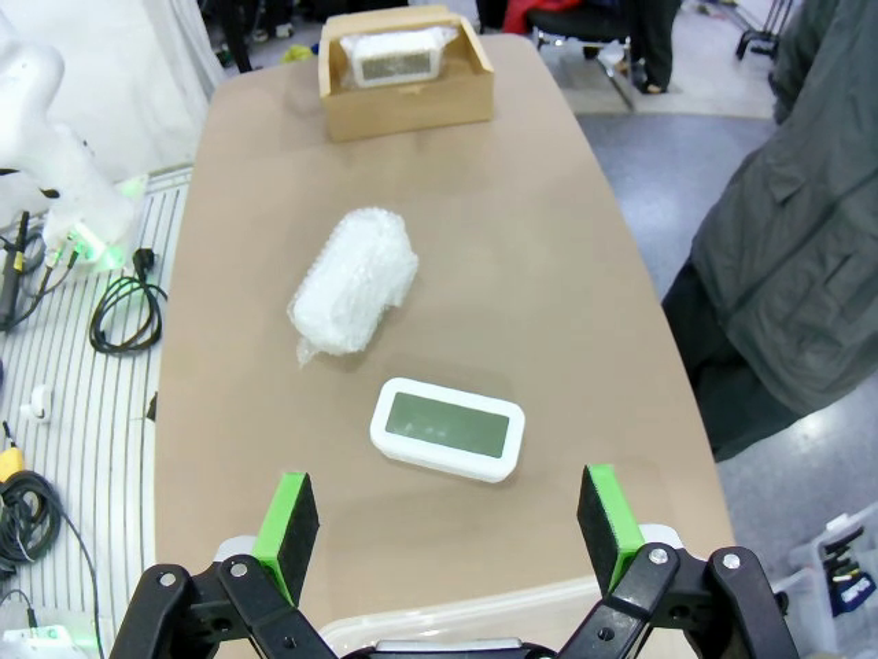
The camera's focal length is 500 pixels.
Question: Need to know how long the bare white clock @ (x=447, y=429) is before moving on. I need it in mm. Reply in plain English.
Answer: It measures roughly 136 millimetres.

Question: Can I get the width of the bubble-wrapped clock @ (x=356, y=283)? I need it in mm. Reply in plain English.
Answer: About 88 millimetres across.

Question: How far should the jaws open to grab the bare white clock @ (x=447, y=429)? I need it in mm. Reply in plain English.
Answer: Around 75 millimetres, I'd say.

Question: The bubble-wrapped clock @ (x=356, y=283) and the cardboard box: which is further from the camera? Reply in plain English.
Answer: My answer is the cardboard box.

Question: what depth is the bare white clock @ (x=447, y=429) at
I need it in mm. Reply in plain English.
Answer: About 444 millimetres from the camera.

